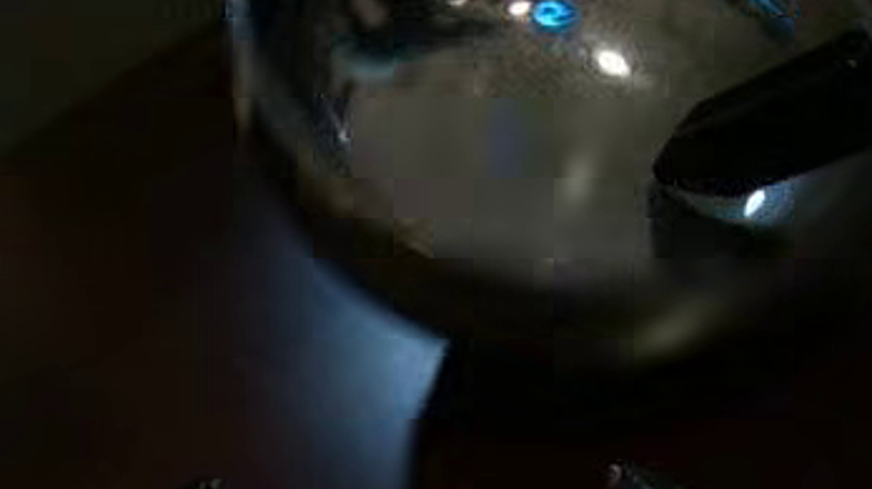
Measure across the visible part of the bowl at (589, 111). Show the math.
True span ≈ 14.7 cm
Opposite edges: (230, 29), (841, 169)
Span in pixels = sqrt((841 - 230)^2 + (169 - 29)^2) = 627 px
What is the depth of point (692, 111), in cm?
26.9
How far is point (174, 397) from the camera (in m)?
0.321
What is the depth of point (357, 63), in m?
0.281
